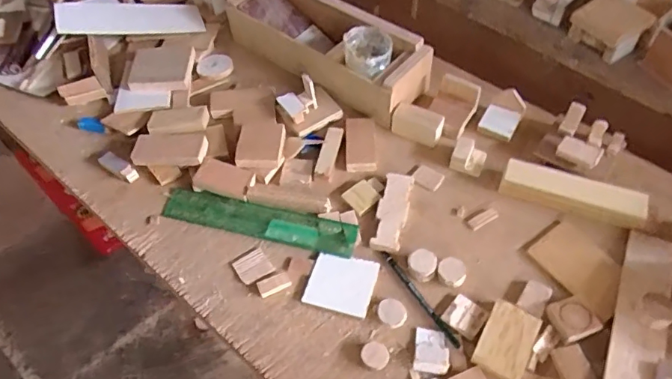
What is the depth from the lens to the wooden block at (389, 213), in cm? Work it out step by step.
Edges: (401, 174), (383, 251)
True size parallel to the image plane ≈ 9.9 cm
Apparent size = √((401 − 383)² + (251 − 174)²) = 79 px
Focal length ≈ 510 px
Distance = focal length × true size ÷ apparent size = 510 × 9.9 ÷ 79 = 63.9 cm
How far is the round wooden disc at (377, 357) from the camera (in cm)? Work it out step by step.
Edges: (360, 355), (390, 355)
True size parallel to the image plane ≈ 3.2 cm
Apparent size = 390 − 360 = 30 px
Distance = focal length × true size ÷ apparent size = 510 × 3.2 ÷ 30 = 54.4 cm
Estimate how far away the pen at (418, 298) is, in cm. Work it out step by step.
Edges: (382, 251), (460, 346)
True size parallel to the image plane ≈ 14.0 cm
Apparent size = √((460 − 382)² + (346 − 251)²) = 123 px
Distance = focal length × true size ÷ apparent size = 510 × 14.0 ÷ 123 = 58.0 cm
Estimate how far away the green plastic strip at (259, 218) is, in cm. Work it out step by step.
Edges: (166, 199), (355, 242)
True size parallel to the image plane ≈ 24.7 cm
Apparent size = √((355 − 166)² + (242 − 199)²) = 194 px
Distance = focal length × true size ÷ apparent size = 510 × 24.7 ÷ 194 = 64.9 cm
